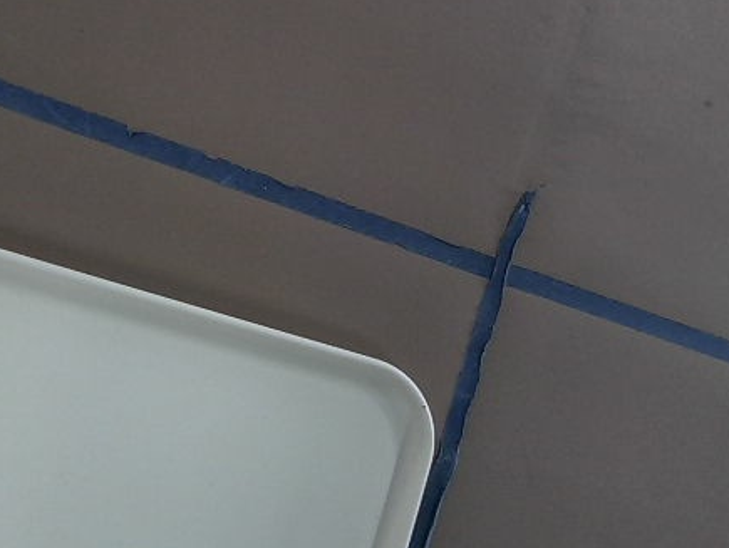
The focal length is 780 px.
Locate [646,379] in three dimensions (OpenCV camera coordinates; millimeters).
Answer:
(131, 49, 363)

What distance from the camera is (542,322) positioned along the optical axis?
35.1 centimetres

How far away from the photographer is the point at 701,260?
37.1 cm

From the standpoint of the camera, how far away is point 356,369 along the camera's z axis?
0.323m

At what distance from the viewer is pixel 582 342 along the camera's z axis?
356 mm

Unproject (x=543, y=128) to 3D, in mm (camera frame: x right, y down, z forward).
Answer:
(81, -66, 352)

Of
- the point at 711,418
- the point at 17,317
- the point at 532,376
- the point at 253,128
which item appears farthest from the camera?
the point at 711,418

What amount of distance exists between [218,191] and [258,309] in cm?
5.0

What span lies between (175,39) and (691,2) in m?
0.245

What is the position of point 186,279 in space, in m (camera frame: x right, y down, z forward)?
(-0.071, 0.002, 0.312)

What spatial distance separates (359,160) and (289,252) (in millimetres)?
50

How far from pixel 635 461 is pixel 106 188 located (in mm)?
262

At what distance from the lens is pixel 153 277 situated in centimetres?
30.9

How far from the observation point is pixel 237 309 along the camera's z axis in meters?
0.317

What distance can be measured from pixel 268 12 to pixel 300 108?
0.137 feet

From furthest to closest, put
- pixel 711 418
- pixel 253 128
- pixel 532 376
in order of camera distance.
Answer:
pixel 711 418
pixel 532 376
pixel 253 128

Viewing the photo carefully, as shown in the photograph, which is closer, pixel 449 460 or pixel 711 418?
pixel 449 460

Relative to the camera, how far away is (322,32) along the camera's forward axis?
32.7cm

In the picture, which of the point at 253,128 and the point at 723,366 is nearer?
the point at 253,128

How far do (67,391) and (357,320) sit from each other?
0.384 feet

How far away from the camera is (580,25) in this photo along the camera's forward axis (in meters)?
0.357

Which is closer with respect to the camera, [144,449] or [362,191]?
[144,449]

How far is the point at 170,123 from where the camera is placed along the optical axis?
312mm
